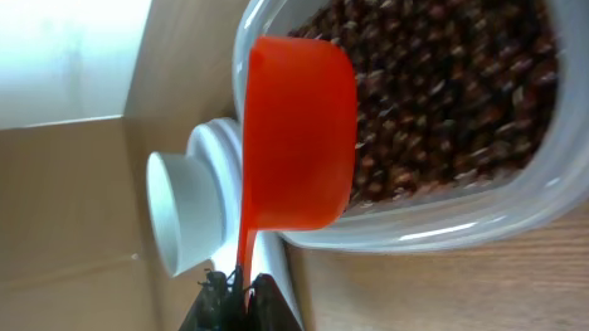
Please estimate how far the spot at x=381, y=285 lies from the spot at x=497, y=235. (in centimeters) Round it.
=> Just about 16 cm.
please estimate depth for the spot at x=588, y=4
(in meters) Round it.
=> Roughly 0.08 m from the viewpoint.
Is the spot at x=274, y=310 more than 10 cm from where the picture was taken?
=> No.
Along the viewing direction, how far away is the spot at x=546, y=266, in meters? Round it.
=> 0.17 m from the camera.
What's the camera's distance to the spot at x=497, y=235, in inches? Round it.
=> Maybe 4 in.
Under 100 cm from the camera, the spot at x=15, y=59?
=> Yes.
